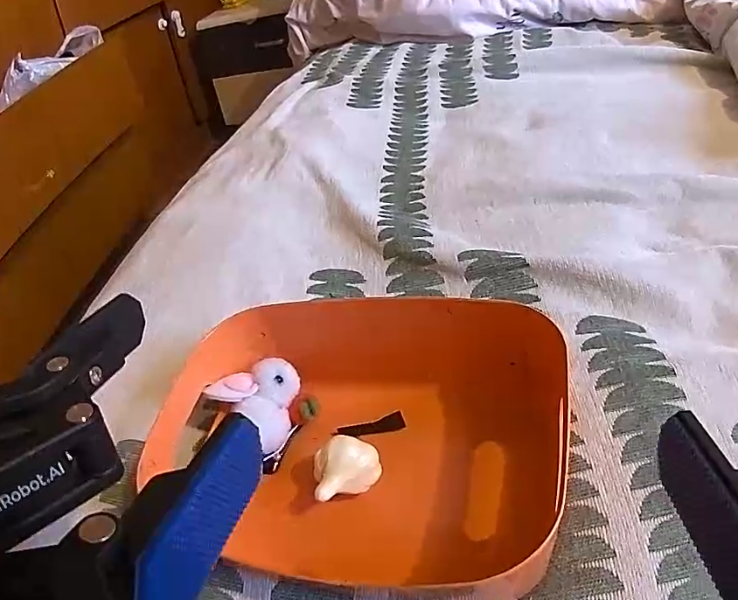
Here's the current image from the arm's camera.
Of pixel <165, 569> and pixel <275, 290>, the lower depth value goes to pixel <165, 569>.
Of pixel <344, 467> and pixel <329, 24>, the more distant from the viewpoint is pixel <329, 24>.
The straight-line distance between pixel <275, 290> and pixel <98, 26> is 119.9 centimeters.
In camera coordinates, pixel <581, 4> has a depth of 73.3 centimeters.
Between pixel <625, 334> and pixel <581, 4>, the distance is 68.4 centimeters.
